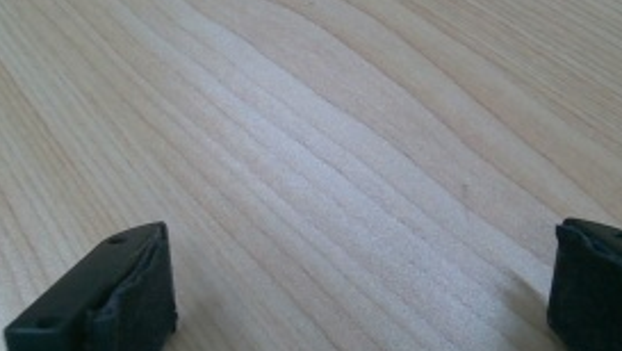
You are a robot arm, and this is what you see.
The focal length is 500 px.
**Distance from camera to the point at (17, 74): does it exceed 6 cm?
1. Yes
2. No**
1

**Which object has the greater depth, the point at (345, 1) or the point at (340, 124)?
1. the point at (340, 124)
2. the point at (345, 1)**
2

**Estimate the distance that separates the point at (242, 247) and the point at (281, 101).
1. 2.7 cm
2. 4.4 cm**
2

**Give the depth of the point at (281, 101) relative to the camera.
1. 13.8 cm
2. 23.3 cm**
1

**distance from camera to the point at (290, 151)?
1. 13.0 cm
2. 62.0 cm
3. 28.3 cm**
1

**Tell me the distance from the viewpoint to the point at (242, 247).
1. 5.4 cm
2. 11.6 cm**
2

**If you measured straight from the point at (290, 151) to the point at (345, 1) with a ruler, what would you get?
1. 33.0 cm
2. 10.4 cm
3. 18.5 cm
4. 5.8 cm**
4

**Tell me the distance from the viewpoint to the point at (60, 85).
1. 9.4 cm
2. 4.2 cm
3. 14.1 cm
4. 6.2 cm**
3

